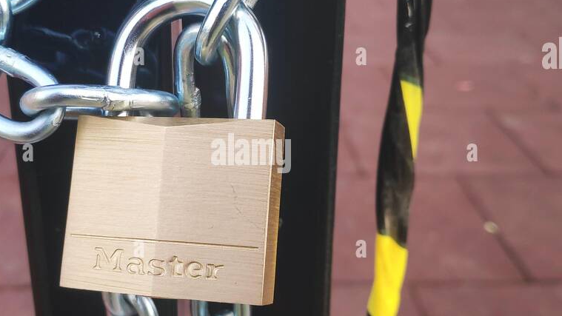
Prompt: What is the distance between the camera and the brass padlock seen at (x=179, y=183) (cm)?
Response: 22.6 cm

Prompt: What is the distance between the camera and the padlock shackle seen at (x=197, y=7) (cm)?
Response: 21.7 cm

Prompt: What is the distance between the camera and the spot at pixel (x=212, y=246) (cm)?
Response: 22.5 cm

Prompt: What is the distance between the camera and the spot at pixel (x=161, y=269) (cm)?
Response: 22.7 cm

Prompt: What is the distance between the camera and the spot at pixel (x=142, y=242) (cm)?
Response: 22.9 cm

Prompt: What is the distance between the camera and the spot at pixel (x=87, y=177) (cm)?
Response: 22.7 cm

